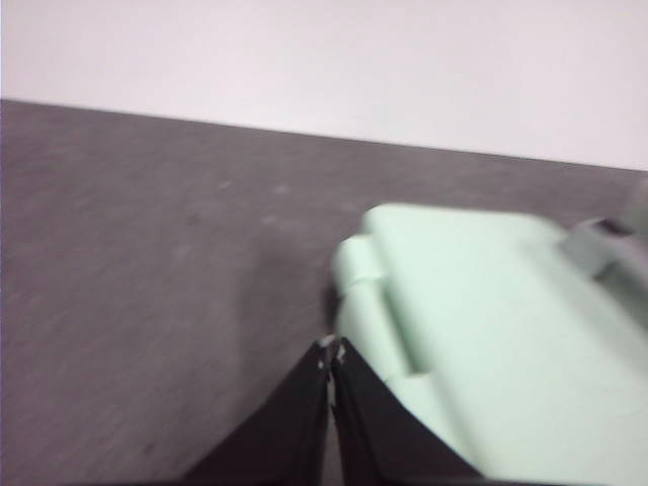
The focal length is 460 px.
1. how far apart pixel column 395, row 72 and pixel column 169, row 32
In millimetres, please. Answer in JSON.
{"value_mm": 312}
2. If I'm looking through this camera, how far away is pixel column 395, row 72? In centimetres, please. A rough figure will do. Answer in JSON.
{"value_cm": 67}
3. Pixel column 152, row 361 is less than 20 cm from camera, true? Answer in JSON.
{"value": false}
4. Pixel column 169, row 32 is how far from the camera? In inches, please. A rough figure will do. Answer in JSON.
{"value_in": 23}
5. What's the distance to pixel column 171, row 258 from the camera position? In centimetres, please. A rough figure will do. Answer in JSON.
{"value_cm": 39}
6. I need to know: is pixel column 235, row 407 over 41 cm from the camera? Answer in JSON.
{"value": false}
